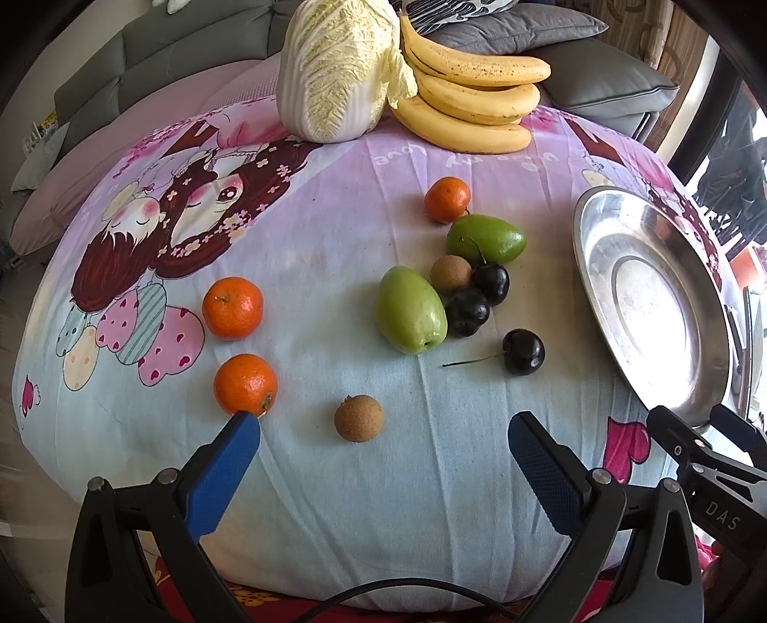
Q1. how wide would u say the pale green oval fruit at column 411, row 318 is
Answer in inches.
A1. 2 in

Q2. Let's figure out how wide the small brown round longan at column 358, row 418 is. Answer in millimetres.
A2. 24 mm

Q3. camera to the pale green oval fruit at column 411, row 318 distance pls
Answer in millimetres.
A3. 147 mm

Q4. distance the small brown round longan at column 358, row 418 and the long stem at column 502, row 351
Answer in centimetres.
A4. 9 cm

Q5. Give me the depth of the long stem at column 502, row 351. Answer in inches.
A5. 7 in

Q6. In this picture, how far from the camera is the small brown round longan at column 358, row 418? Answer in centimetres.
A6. 14 cm

